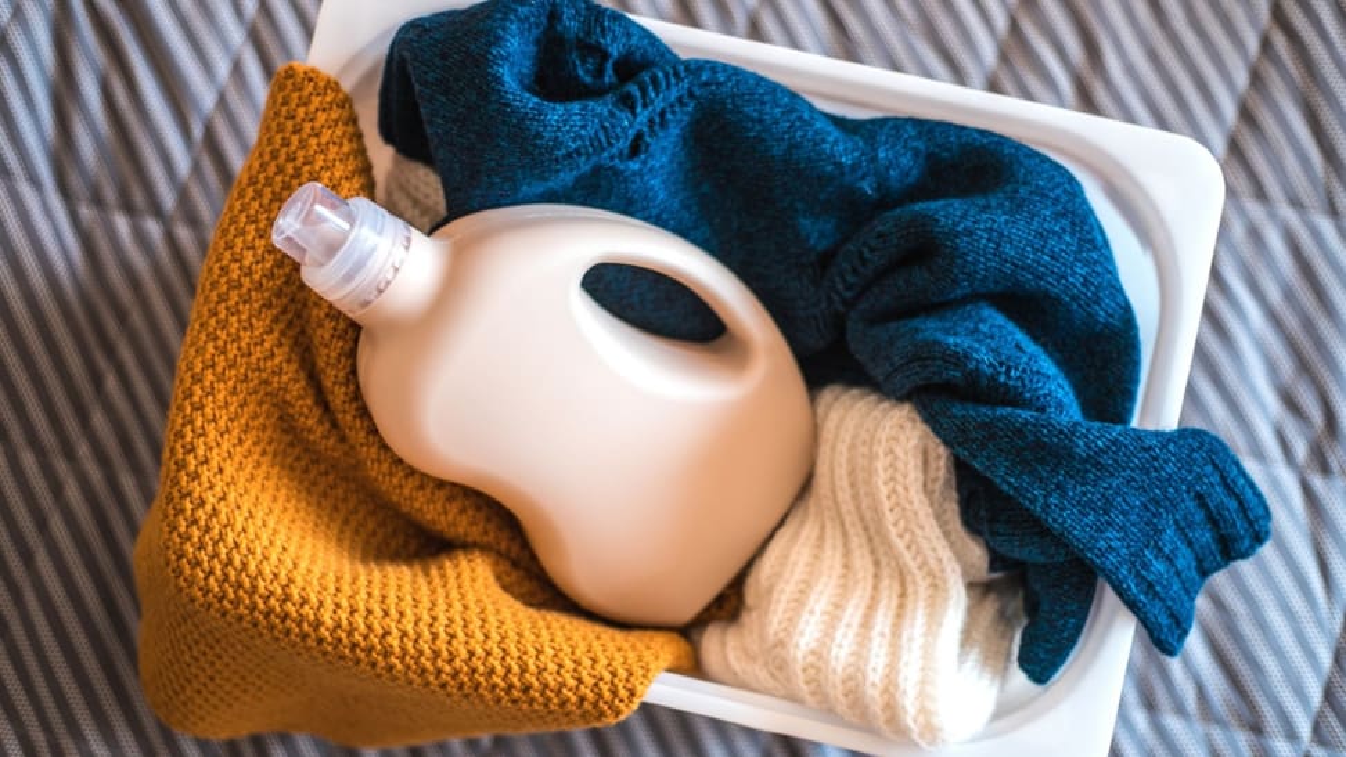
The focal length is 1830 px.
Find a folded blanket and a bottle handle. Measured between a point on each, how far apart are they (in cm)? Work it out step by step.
Folded blanket: at (335, 519), depth: about 91.9 cm
Bottle handle: at (698, 283), depth: about 89.6 cm
Difference across the image: about 21.7 cm
Depth difference = 91.9 - 89.6 = 2.3 cm
Total distance = sqrt(difference across the image^2 + depth difference^2) = sqrt(21.7^2 + 2.3^2) = 21.8 cm
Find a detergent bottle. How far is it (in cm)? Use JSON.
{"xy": [568, 390], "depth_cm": 86.7}
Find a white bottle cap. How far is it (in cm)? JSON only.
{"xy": [341, 245], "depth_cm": 80.4}
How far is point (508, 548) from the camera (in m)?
0.94
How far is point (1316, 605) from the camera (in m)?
1.07
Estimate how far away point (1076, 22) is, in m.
1.10
